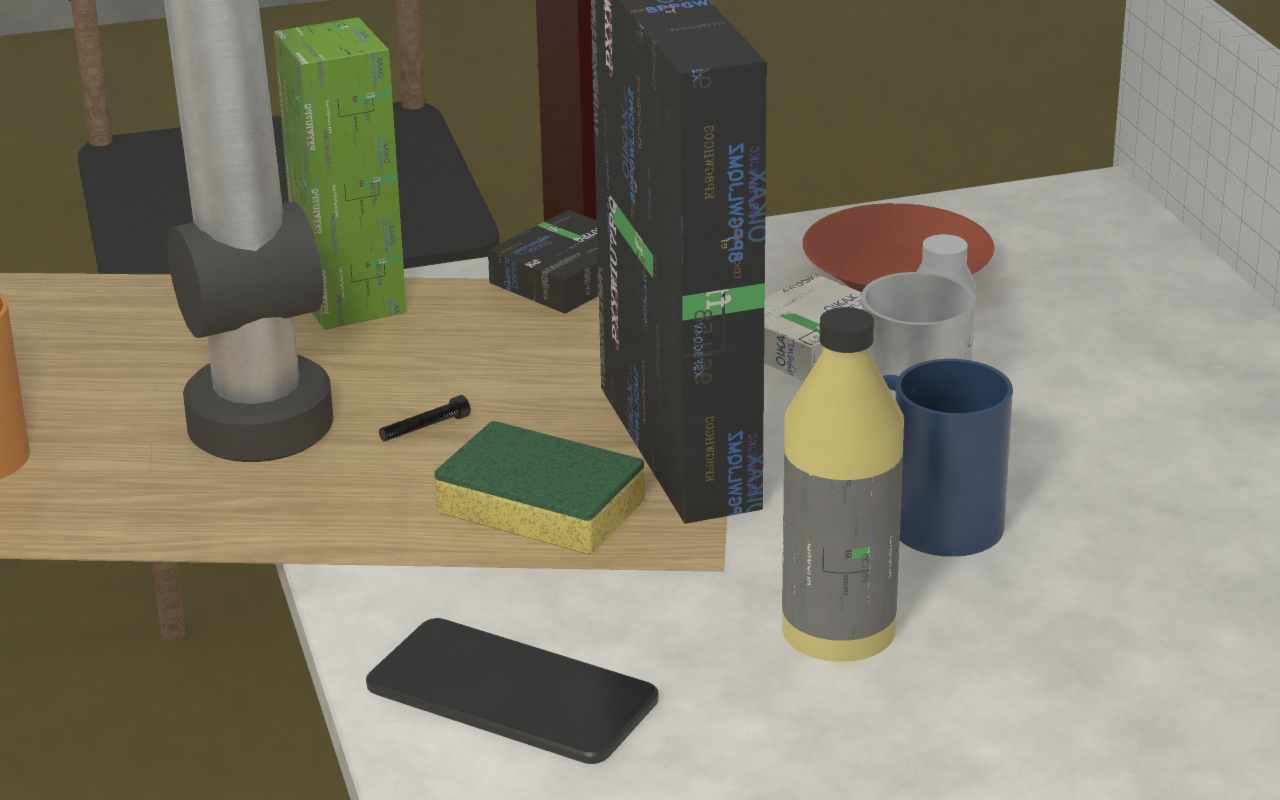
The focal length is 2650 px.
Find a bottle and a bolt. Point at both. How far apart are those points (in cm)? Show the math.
Bottle: pixel (842, 499), depth ≈ 149.1 cm
Bolt: pixel (427, 418), depth ≈ 177.8 cm
Offset in the image plane ≈ 26.0 cm
Depth offset = 177.8 − 149.1 = 28.7 cm
Distance = √(offset in the image plane² + depth offset²) = √(26.0² + 28.7²) = 38.7 cm
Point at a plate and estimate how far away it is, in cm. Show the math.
Location: (887, 240)
Edge pixels: (808, 257), (984, 229)
Size in pixels = √((984 − 808)² + (257 − 229)²) = 178 px
Real size ≈ 13.8 cm
Depth = focal length × real size / size in pixels = 2650 × 13.8 / 178 = 205.4 cm
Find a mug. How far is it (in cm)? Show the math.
Location: (953, 455)
Edge pixels: (945, 359), (965, 555)
Size in pixels = √((965 − 945)² + (555 − 359)²) = 197 px
Real size ≈ 12.3 cm
Depth = focal length × real size / size in pixels = 2650 × 12.3 / 197 = 165.5 cm
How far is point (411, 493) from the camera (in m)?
1.715
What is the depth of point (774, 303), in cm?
187.3
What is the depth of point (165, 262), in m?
2.889
